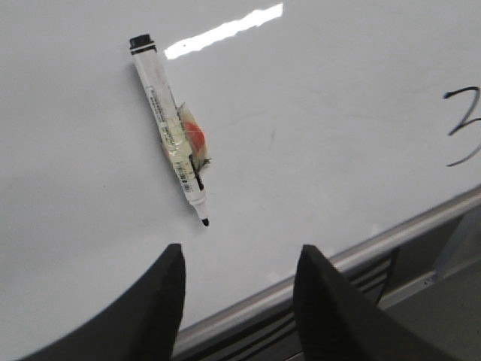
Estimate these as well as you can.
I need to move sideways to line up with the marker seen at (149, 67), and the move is 5.4 centimeters left.
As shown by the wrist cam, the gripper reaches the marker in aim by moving up.
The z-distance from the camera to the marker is 23.0 centimeters.
